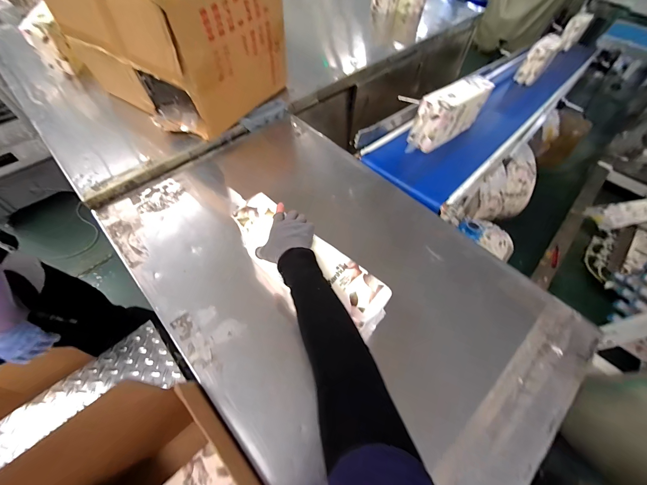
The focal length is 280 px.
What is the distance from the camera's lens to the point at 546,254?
153.7 cm

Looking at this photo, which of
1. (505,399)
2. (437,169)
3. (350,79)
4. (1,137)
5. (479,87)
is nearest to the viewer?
(505,399)

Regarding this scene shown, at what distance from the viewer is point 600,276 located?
4.867 feet

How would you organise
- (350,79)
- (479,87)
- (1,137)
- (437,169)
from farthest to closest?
(1,137) → (350,79) → (479,87) → (437,169)

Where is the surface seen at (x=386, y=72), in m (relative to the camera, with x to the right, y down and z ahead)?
(0.293, -0.795, 1.303)

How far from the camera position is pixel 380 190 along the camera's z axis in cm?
80.8

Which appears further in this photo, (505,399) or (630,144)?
(630,144)

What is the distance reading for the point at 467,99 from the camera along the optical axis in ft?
3.036

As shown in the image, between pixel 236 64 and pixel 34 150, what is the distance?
1.492 meters

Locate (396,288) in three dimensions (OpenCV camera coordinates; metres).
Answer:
(0.196, 0.123, 0.749)

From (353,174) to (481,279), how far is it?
1.454ft

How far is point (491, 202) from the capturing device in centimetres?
148.7

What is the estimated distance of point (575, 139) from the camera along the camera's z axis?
76.72 inches

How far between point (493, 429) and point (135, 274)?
85.1 cm

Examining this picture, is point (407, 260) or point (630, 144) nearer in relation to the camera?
point (407, 260)

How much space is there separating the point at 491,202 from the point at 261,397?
147.9 centimetres

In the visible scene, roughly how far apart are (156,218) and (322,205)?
46.5cm

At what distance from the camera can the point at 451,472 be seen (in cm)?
50.4

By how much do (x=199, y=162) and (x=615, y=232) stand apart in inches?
86.94

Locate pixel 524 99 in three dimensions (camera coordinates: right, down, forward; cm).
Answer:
(99.2, -70.5, 137.2)

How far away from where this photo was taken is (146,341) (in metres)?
0.859

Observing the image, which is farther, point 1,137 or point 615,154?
point 615,154

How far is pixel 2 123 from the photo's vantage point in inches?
54.78
